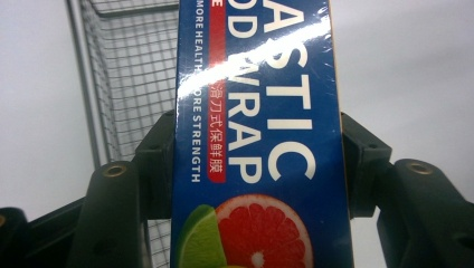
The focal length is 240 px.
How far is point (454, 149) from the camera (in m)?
0.333
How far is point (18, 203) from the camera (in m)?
0.235
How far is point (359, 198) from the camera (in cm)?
6.2
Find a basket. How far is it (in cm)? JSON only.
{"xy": [125, 30], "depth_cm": 29.4}
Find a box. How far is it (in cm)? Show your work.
Pixel: (261, 213)
Edge pixels: (176, 133), (340, 133)
Apparent span = 340 − 176 = 164 px
Real span ≈ 4.4 cm
Depth = focal length × real span / apparent span = 240 × 4.4 / 164 = 6.4 cm
